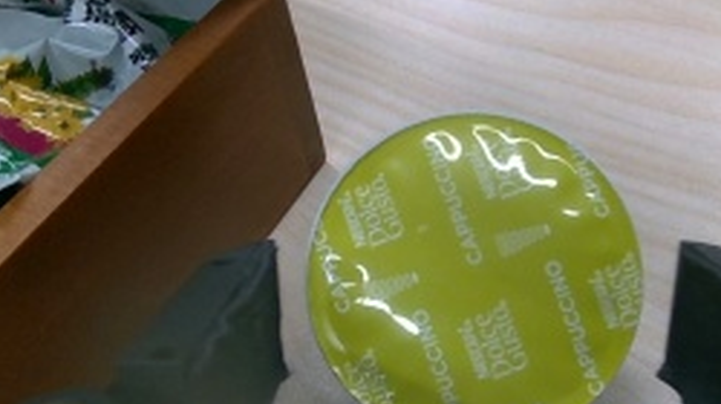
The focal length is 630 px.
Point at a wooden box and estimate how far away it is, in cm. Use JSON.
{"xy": [186, 171], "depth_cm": 10.9}
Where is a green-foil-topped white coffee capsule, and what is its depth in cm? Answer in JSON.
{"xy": [474, 292], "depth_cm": 8.7}
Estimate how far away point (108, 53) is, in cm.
11.4
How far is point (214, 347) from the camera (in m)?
0.07
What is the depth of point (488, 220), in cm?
8.8
